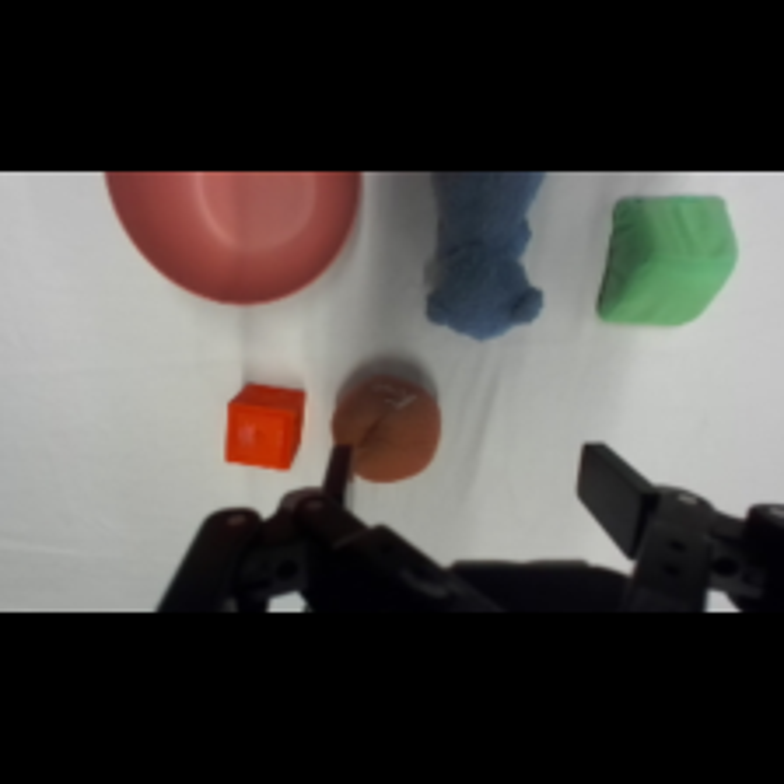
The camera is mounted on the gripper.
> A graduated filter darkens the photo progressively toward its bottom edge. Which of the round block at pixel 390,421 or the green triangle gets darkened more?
The round block.
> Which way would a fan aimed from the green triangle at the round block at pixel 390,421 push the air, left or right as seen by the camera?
Left.
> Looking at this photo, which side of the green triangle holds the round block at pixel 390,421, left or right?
Left.
